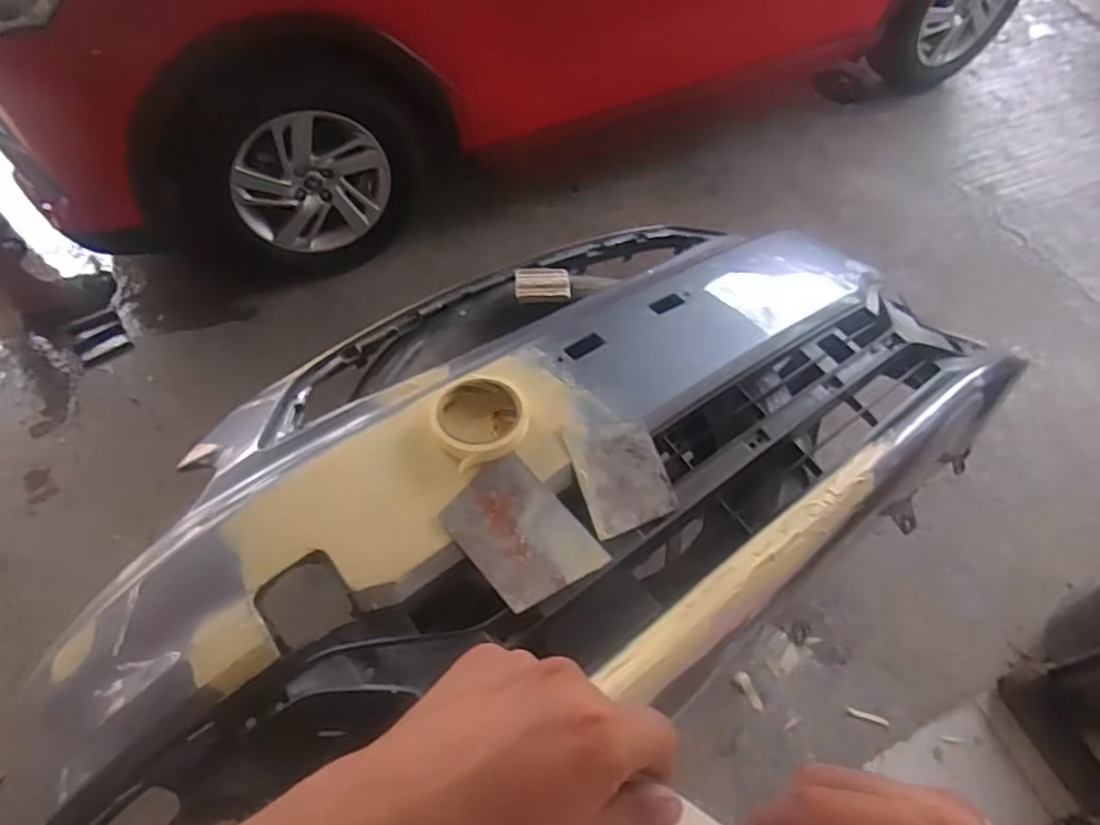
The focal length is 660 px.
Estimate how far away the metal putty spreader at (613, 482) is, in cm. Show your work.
Edge pixels: (580, 424), (619, 536)
Physical size ~ 11.6 cm
Apparent size = sqrt((619 - 580)**2 + (536 - 424)**2) = 119 px
Depth = focal length * physical size / apparent size = 660 * 11.6 / 119 = 64.3 cm
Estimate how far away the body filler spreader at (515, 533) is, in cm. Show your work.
Edge pixels: (480, 467), (581, 579)
Physical size ~ 13.7 cm
Apparent size = sqrt((581 - 480)**2 + (579 - 467)**2) = 151 px
Depth = focal length * physical size / apparent size = 660 * 13.7 / 151 = 59.9 cm
